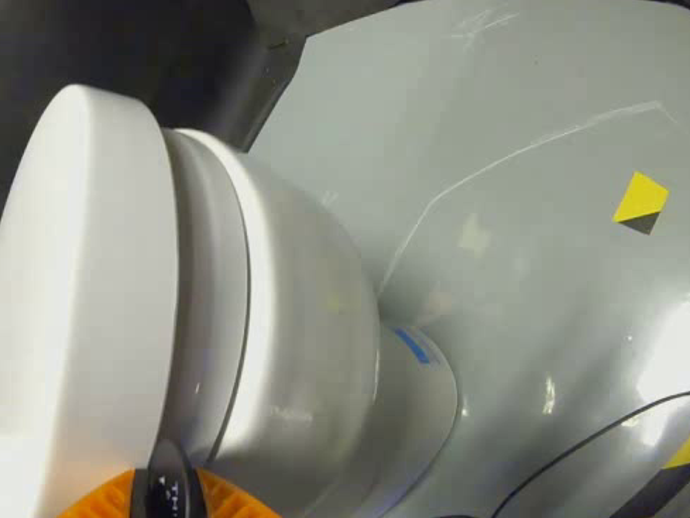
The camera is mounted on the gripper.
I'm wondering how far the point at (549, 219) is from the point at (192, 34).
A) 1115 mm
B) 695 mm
B) 695 mm
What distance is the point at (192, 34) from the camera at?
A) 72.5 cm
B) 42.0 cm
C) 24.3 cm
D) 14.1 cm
A) 72.5 cm
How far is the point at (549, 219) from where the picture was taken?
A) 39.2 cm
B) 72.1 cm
A) 39.2 cm
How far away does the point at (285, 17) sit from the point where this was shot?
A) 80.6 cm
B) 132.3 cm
A) 80.6 cm
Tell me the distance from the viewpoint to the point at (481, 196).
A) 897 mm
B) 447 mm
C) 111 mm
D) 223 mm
B) 447 mm
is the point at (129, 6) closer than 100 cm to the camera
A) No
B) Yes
B) Yes
